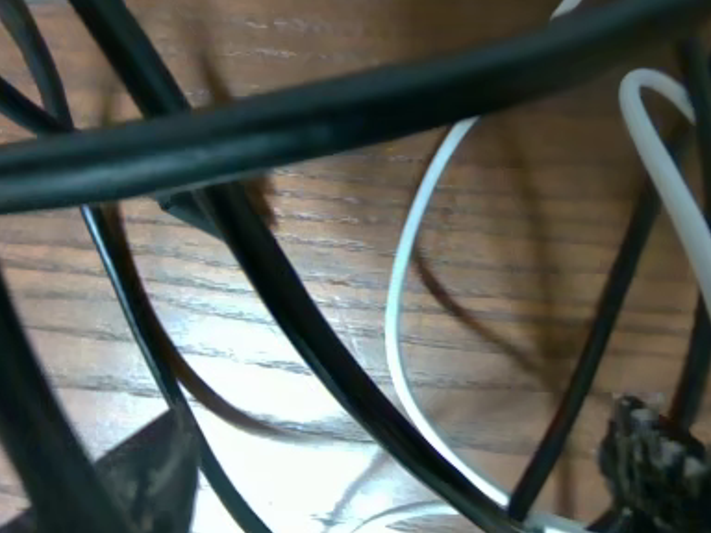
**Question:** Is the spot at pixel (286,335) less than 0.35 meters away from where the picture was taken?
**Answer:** yes

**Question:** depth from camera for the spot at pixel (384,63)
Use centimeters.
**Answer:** 13.6 centimeters

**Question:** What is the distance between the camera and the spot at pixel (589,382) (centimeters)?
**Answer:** 14.7 centimeters

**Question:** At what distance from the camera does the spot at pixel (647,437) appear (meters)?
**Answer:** 0.077 meters

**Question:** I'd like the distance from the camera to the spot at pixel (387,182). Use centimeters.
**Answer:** 14.2 centimeters

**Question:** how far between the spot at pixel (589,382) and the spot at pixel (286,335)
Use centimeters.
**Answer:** 7.6 centimeters

